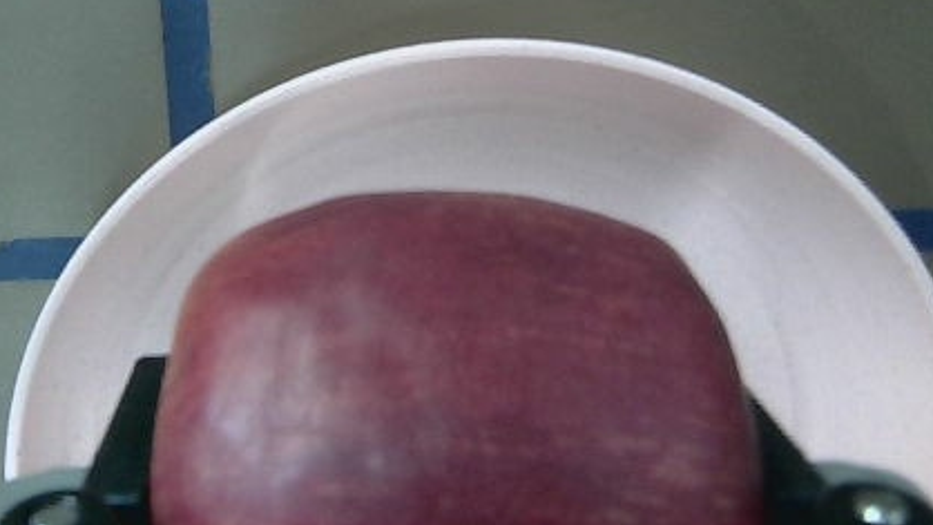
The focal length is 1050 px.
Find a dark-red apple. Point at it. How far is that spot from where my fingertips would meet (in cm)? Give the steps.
Where the fingertips would meet: at (427, 401), depth ≈ 15.9 cm
Dark-red apple: at (456, 452), depth ≈ 11.0 cm
Ahead = object depth - fingertip depth = 11.0 - 15.9 = -4.9 cm
Right of the fingertips ≈ -0.1 cm
Down from the fingertips ≈ -0.7 cm
Straight-line distance = √(ahead² + right² + down²) = √((-4.9)² + (-0.1)² + (-0.7)²) = 5.0 cm
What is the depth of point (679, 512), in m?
0.110
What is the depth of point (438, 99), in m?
0.203
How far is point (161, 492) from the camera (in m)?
0.110
